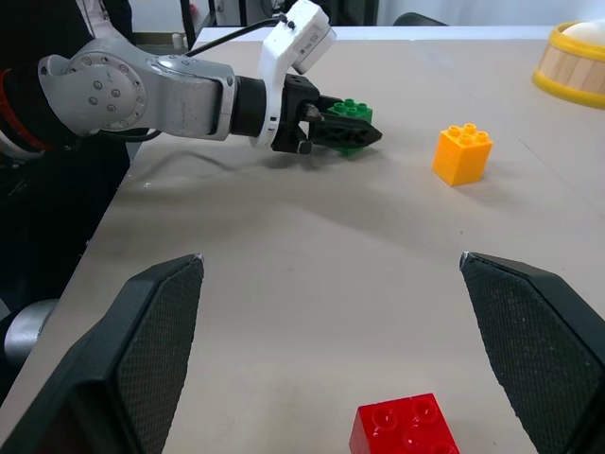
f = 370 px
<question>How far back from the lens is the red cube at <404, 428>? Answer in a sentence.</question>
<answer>The depth is 14.6 centimeters.</answer>
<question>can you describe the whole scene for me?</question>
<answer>two dark gripper fingers frame a light-coloured table, with a red toy block near the bottom and a yellow-orange one further back. another robot arm reaches in from the left with its gripper at a green block. a round wooden-looking object with yellow rims sits in the top right corner.</answer>
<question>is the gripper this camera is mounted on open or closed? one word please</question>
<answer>open</answer>
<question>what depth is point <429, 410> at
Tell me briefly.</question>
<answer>Around 15.2 centimeters.</answer>
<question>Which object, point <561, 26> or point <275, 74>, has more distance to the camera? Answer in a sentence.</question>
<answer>Point <561, 26> sits farther back.</answer>
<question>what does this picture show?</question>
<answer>a robot gripper's view of a pale tabletop with a few toy building blocks on it and another robot arm at the far left.</answer>
